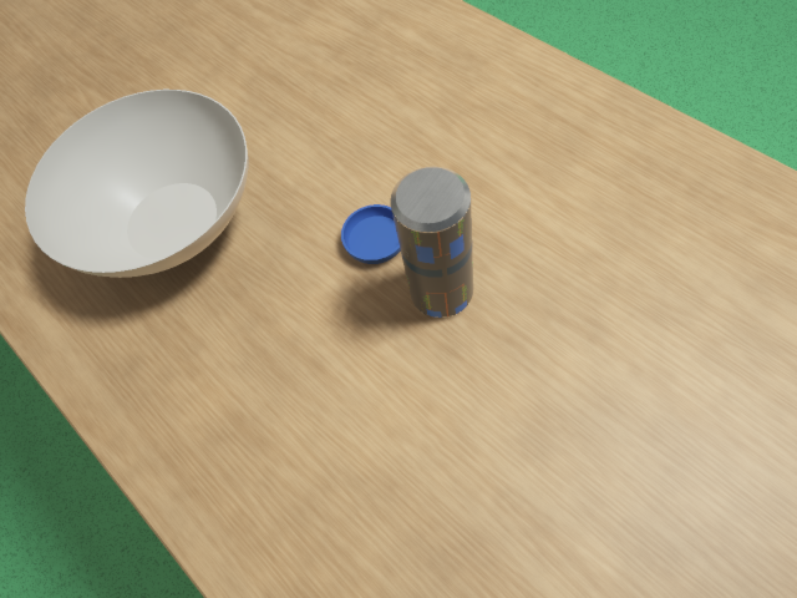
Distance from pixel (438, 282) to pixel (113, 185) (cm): 34.2 centimeters
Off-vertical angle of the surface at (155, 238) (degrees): 90 degrees
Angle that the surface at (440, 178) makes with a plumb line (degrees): 90 degrees
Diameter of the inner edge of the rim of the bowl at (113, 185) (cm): 19.0 centimeters
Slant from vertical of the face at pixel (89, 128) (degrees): 19 degrees
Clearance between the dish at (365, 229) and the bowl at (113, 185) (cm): 8.8 centimeters
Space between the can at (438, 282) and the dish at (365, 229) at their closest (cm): 2.4 centimeters
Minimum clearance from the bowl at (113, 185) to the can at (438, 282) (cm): 14.3 centimeters
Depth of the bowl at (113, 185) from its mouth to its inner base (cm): 6.9 centimeters
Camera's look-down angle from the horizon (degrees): 62 degrees
